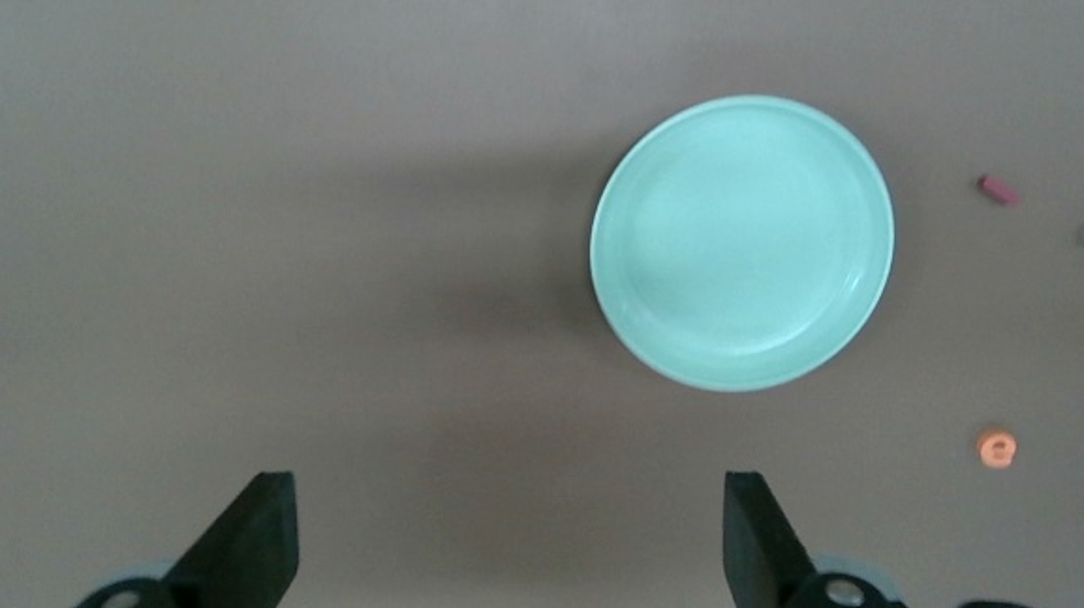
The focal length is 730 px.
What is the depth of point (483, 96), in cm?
47.4
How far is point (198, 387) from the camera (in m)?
0.519
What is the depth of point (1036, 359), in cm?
51.5
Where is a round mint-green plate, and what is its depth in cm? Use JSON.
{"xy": [743, 241], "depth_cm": 48.9}
